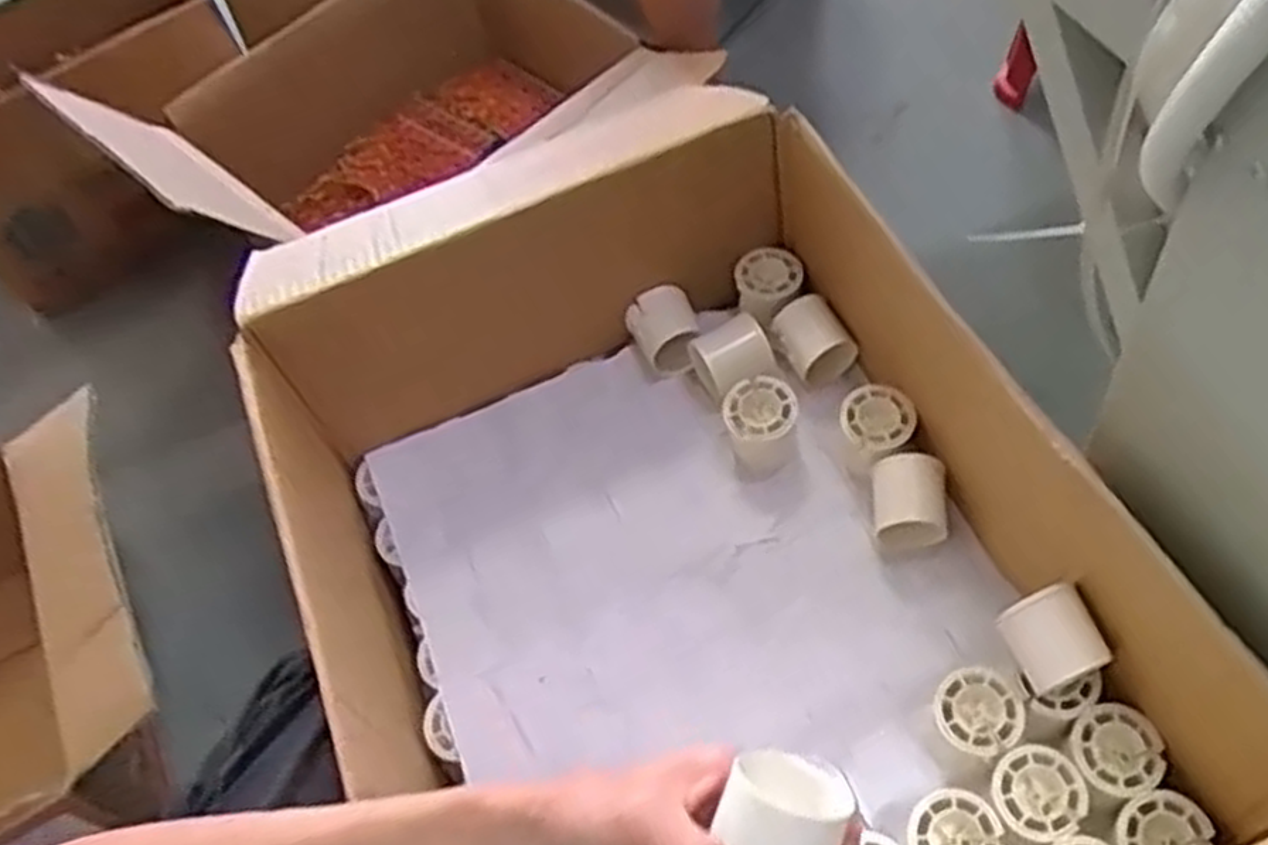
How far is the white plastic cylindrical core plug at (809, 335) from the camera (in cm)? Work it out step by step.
Endpoints: (788, 303), (839, 377)
True size ≈ 7.2 cm
Size in pixels = sqrt((839 - 788)^2 + (377 - 303)^2) = 90 px
Focal length ≈ 1050 px
Distance from the camera = focal length * true size / size in pixels = 1050 * 7.2 / 90 = 84.0 cm
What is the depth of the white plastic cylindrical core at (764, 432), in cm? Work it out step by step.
Endpoints: (757, 375), (757, 479)
True size ≈ 8.0 cm
Size in pixels = 479 - 375 = 104 px
Distance from the camera = focal length * true size / size in pixels = 1050 * 8.0 / 104 = 80.8 cm
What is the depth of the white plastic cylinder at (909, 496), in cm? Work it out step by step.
Endpoints: (909, 451), (909, 552)
True size ≈ 7.3 cm
Size in pixels = 552 - 451 = 101 px
Distance from the camera = focal length * true size / size in pixels = 1050 * 7.3 / 101 = 75.9 cm
